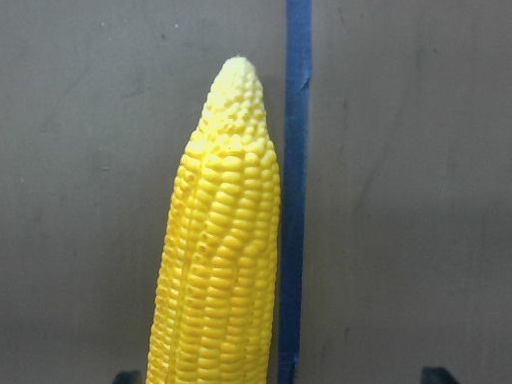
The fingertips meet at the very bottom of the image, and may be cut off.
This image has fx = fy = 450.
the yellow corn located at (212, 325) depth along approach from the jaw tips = 0.9cm.
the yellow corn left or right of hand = Left.
